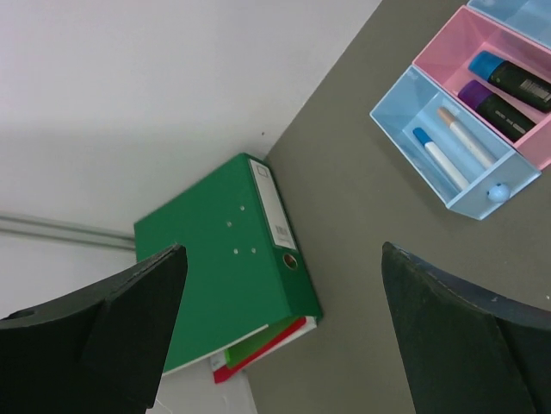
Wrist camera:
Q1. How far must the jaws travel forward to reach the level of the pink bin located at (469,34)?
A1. 0.322 m

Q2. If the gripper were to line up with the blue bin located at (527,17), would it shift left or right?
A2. right

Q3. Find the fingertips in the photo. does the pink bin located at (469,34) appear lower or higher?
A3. higher

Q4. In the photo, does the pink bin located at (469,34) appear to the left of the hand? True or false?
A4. false

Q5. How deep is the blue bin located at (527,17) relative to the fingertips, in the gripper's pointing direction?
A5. 0.322 m

